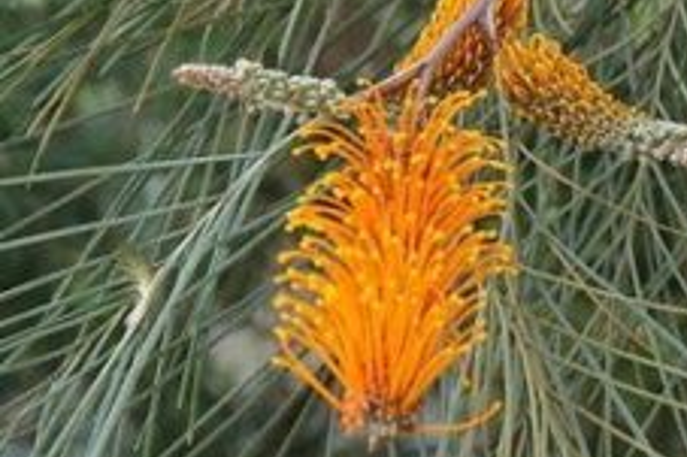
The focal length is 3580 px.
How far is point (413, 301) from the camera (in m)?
1.03
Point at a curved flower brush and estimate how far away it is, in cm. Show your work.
Location: (391, 261)
Opposite edges: (355, 434), (425, 104)
Size in pixels = √((425 − 355)² + (434 − 104)²) = 337 px
Physical size ≈ 10.0 cm
Distance = focal length × physical size ÷ size in pixels = 3580 × 10.0 ÷ 337 = 106.2 cm
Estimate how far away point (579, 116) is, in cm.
116.4
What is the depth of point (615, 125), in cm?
116.1
